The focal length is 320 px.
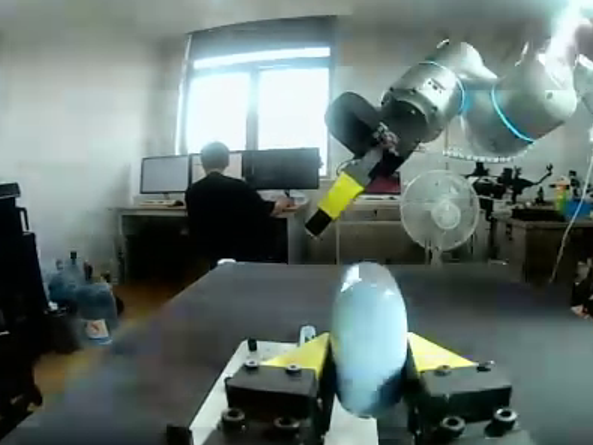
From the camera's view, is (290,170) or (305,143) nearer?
(290,170)

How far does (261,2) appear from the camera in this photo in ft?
7.69

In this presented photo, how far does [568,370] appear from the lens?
0.718 feet

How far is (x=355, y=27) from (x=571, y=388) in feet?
10.21

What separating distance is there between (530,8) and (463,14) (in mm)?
661

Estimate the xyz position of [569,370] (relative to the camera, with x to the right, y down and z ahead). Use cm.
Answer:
(28.3, 16.8, 21.7)

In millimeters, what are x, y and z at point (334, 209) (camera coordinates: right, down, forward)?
(34, -12, 289)

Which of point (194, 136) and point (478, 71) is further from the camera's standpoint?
point (194, 136)

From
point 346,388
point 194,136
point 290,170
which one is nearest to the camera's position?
point 346,388

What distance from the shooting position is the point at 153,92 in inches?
116.09

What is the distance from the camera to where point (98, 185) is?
7.713ft

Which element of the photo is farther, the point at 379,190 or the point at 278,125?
the point at 278,125

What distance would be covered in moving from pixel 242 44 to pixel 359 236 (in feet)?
7.35

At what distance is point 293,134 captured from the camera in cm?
294.1

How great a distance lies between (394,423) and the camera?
22.1 centimetres

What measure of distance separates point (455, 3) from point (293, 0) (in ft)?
4.72

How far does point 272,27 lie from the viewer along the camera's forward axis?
8.930 ft

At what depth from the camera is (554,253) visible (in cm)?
117.2

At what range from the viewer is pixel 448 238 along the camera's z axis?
44.64 inches

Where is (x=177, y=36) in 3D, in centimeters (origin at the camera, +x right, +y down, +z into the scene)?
(-140.5, -195.5, 285.4)

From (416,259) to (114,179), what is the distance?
2690 mm

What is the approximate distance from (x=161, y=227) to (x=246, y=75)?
1714 mm

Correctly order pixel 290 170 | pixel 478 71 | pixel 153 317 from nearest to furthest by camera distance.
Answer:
pixel 478 71 < pixel 153 317 < pixel 290 170
